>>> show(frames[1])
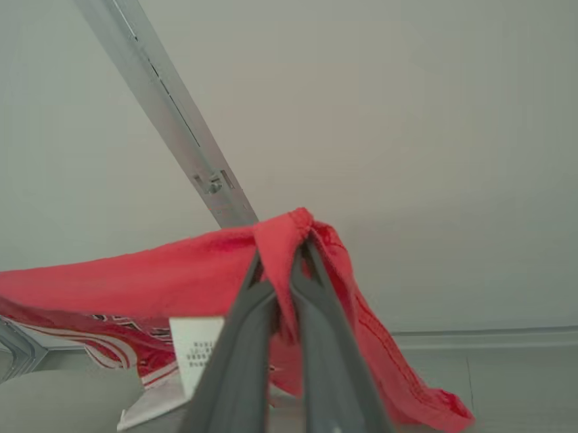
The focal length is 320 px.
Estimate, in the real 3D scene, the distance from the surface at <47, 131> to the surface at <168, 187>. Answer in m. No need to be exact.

0.23 m

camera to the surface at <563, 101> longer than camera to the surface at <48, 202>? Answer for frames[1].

no

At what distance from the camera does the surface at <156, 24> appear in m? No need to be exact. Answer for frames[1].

0.38 m

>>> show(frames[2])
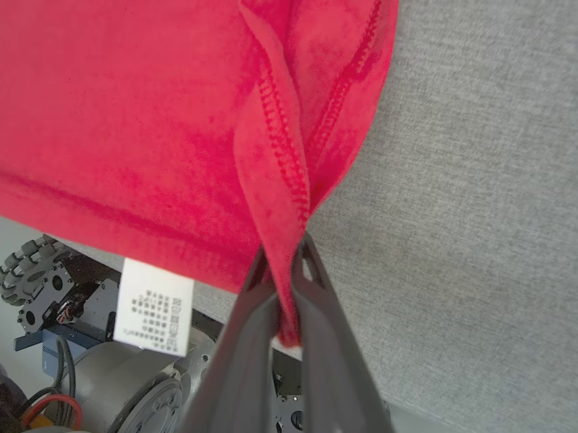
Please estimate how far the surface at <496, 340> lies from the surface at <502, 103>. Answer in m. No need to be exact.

0.09 m

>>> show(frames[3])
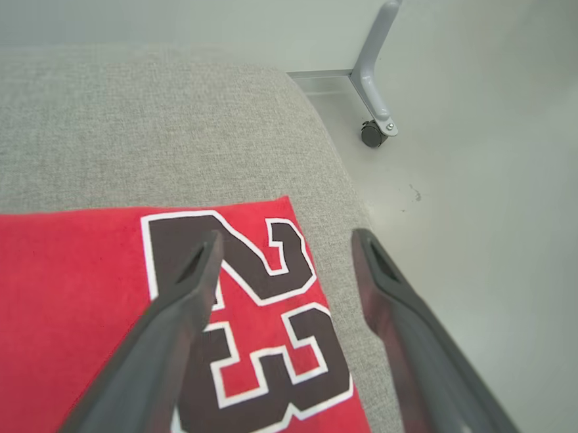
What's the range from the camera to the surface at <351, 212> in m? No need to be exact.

0.23 m

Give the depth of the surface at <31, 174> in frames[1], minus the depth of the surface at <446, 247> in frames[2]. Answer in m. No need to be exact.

0.45 m

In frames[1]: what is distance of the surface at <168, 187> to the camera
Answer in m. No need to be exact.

0.53 m

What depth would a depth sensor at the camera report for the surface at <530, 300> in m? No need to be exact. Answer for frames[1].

0.51 m

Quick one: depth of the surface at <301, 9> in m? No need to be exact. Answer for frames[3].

0.61 m

